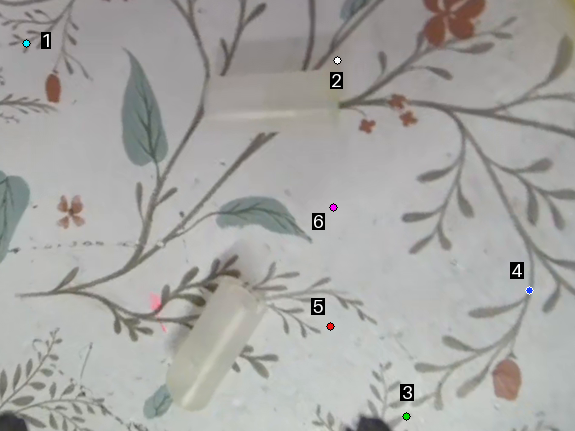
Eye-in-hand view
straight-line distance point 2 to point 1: 3.9 inches.
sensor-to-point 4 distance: 6.8 inches.
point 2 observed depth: 6.3 inches.
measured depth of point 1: 6.6 inches.
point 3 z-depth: 7.3 inches.
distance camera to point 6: 6.8 inches.
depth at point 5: 7.2 inches.
